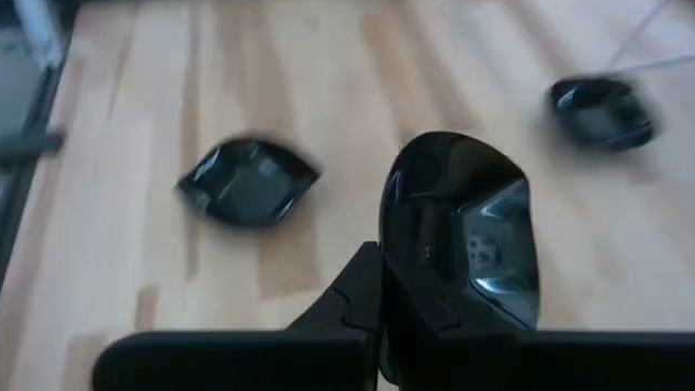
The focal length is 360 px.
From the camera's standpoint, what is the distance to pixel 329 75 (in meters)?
0.36

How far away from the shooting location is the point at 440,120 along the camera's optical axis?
1.038 ft

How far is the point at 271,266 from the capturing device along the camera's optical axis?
0.26 m

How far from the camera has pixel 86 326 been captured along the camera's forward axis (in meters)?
0.25

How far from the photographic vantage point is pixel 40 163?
12.23 inches

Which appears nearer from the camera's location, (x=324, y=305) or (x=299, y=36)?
(x=324, y=305)

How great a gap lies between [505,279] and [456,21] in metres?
0.35

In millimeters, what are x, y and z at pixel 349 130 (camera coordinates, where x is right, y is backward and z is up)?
(2, -314, 57)

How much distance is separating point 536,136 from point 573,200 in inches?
2.47

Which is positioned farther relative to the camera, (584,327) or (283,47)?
(283,47)

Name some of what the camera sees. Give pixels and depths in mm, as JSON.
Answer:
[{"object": "teardrop plate", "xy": [461, 244], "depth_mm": 126}]

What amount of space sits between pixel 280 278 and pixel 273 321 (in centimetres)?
2.9

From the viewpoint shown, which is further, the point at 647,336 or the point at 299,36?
the point at 299,36

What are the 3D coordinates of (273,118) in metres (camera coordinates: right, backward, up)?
(-0.068, -0.330, 0.071)

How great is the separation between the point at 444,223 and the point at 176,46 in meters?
0.38

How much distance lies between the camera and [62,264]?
0.877 feet

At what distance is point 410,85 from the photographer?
1.127 feet

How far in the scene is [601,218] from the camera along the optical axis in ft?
0.88
